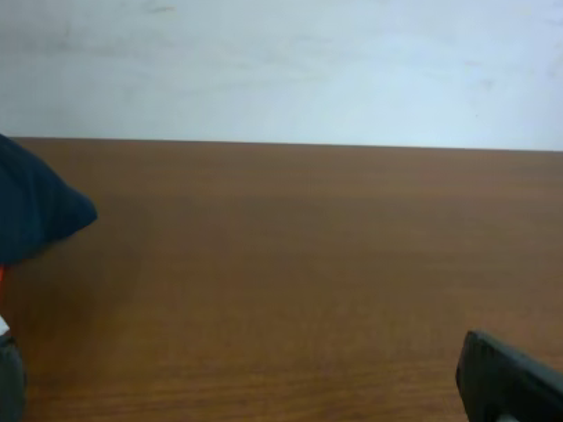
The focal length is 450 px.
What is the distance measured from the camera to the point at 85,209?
32.9cm

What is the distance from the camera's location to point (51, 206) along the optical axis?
0.959 feet

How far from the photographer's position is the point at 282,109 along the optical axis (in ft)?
2.02

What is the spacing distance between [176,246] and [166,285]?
55mm

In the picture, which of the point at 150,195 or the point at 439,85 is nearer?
the point at 150,195

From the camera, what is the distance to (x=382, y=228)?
0.47m

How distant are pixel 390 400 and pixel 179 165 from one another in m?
0.36

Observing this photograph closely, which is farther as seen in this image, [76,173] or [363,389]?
[76,173]

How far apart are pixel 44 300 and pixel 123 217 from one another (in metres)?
0.13

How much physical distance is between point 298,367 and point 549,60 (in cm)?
58.0

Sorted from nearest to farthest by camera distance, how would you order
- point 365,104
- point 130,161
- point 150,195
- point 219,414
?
1. point 219,414
2. point 150,195
3. point 130,161
4. point 365,104

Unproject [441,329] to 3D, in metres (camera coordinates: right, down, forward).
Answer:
(0.122, 0.091, 0.356)

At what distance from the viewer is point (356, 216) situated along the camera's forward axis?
49.1 cm

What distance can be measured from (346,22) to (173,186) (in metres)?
0.30

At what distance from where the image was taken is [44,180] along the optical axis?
0.29 m

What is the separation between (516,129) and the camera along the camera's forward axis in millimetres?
687

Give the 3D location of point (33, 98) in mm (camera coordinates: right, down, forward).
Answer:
(-322, -145, 553)

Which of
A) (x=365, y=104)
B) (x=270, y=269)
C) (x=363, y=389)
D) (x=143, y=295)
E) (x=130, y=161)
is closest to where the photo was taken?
(x=363, y=389)

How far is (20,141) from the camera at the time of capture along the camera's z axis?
1.832ft

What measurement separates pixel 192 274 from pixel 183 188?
15.1 centimetres

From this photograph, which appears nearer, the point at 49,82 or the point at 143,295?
the point at 143,295

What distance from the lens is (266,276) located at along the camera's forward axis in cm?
38.8

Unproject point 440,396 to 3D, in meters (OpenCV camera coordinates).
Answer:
(0.103, 0.120, 0.303)
